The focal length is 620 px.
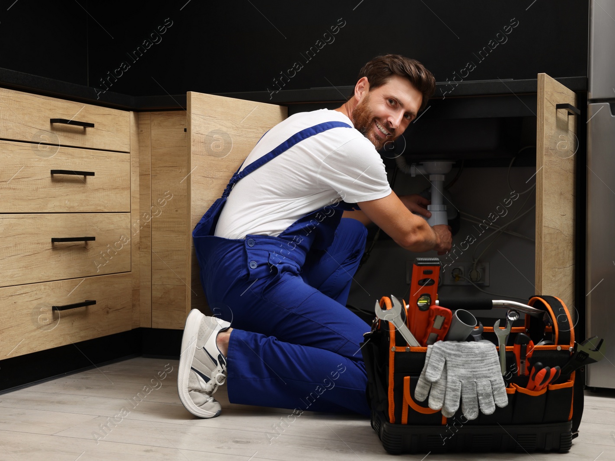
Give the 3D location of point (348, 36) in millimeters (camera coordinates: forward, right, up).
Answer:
(2227, 147, 695)

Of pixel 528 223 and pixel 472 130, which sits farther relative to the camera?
pixel 528 223

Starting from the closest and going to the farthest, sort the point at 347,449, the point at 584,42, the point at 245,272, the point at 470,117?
the point at 347,449 < the point at 245,272 < the point at 470,117 < the point at 584,42

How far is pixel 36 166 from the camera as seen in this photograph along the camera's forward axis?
5.23ft

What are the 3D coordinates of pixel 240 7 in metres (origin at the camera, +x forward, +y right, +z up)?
(2.36, -0.25, 0.85)

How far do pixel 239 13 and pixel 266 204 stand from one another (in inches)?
46.7

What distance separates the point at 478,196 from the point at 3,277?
4.82ft

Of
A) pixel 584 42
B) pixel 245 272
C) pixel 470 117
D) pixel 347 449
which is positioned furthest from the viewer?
pixel 584 42

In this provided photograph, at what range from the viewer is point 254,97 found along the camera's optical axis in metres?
1.77

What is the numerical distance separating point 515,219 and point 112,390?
53.7 inches

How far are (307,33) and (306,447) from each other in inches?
62.3

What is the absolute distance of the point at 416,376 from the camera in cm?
108

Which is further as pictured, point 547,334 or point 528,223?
point 528,223

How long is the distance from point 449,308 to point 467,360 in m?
0.17

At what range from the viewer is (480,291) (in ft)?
7.00

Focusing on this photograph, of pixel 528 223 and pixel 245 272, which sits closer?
pixel 245 272

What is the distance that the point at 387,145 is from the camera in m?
1.81

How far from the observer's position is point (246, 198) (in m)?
1.48

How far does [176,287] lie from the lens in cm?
189

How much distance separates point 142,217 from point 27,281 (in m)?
0.44

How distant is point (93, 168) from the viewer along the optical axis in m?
1.77

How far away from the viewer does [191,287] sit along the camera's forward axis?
1.55 m

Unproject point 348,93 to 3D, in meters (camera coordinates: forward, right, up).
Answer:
(1.68, 0.11, 0.37)
